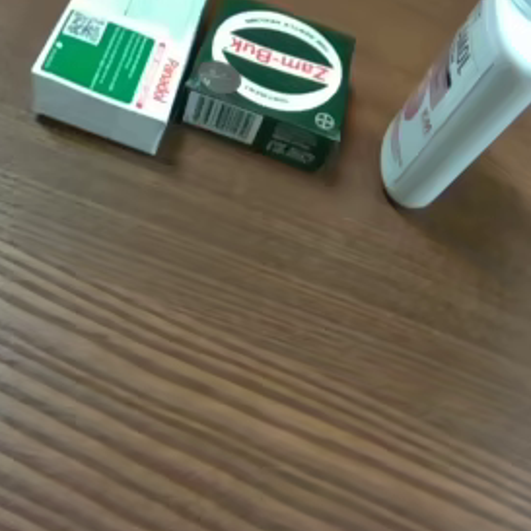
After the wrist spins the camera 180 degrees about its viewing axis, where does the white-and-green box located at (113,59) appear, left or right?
right
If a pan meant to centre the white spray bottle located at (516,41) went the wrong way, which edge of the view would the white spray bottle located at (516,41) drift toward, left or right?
right
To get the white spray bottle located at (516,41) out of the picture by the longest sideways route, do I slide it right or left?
left
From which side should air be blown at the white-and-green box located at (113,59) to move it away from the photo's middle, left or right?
right
